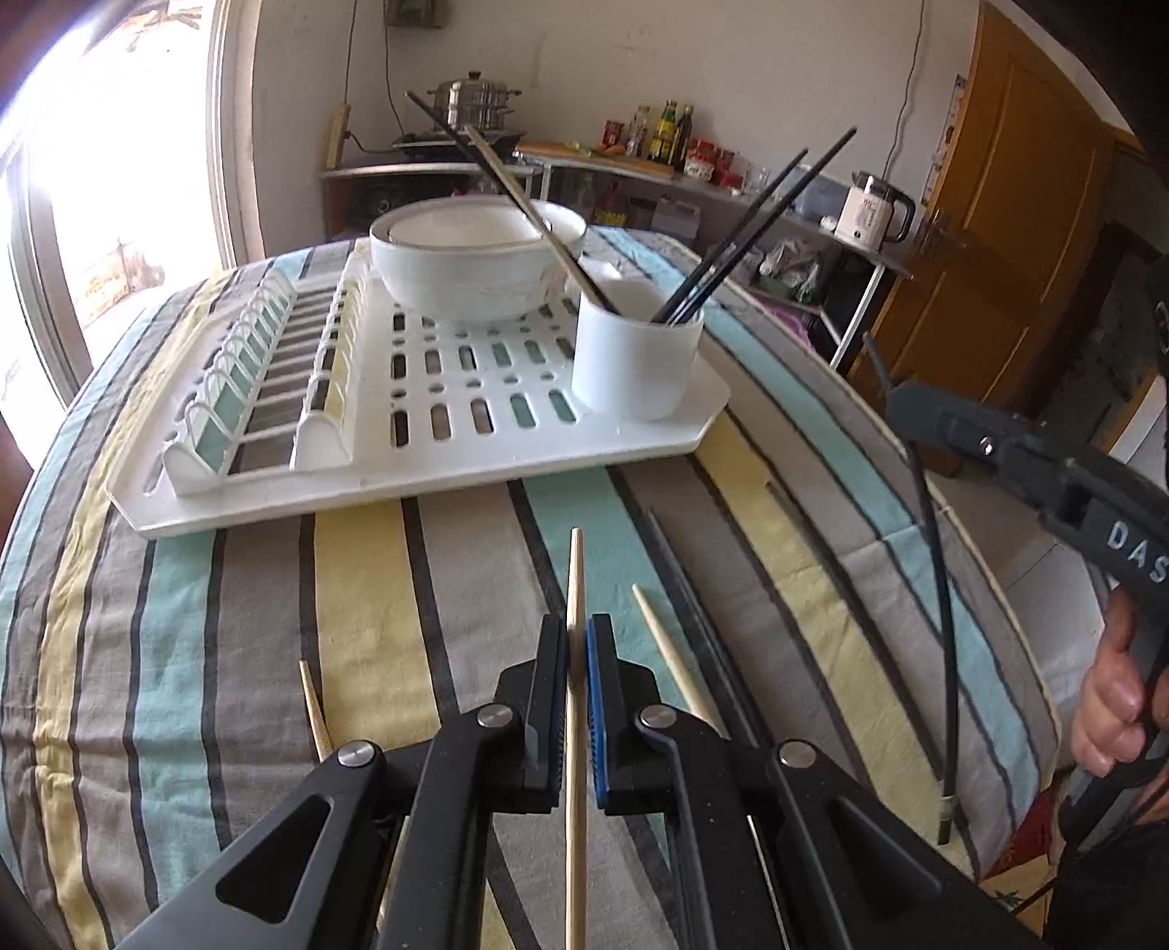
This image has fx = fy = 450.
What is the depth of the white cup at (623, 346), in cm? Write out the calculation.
Physical size ≈ 6.4 cm
Edge pixels: (576, 334), (693, 364)
Size in the image = sqrt((693 - 576)^2 + (364 - 334)^2) = 121 px
Distance = focal length * physical size / size in the image = 450 * 6.4 / 121 = 23.8 cm
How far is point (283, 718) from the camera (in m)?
0.130
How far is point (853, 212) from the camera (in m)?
0.877
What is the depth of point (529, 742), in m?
0.075
